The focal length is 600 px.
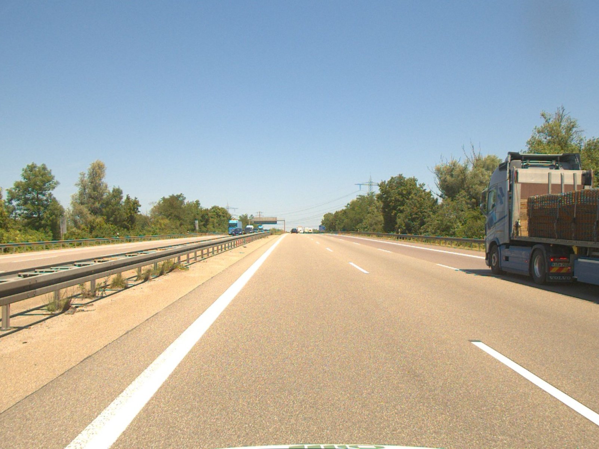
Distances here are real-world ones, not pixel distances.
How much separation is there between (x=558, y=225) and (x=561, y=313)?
5.91 m

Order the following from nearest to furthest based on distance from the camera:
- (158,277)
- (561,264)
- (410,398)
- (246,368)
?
(410,398) < (246,368) < (561,264) < (158,277)

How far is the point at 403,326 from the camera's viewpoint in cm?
930

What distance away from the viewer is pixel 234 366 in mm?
6507

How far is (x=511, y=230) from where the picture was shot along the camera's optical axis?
19.3 meters

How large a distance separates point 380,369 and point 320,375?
671 millimetres

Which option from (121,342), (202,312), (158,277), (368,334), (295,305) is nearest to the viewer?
(121,342)

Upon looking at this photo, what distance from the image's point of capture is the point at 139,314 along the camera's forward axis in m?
10.3

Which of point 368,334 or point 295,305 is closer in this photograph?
point 368,334

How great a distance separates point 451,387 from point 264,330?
11.8ft

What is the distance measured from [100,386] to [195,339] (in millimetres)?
2394

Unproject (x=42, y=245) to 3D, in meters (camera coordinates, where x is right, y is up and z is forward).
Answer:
(-22.84, -1.76, 53.86)

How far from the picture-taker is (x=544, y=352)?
7519mm

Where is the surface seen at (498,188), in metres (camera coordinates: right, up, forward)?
(6.77, 1.19, 20.56)

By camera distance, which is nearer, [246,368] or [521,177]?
[246,368]

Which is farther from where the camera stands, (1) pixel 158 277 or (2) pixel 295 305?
(1) pixel 158 277

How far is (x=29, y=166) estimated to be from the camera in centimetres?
7258

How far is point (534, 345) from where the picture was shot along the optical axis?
7.93m

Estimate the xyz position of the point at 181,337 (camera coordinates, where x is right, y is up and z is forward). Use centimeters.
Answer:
(-160, -146, 821)

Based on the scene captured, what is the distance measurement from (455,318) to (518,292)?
5.08 m

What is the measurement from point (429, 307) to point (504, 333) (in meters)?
2.76

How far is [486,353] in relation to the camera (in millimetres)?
7333

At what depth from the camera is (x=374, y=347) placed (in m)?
7.66
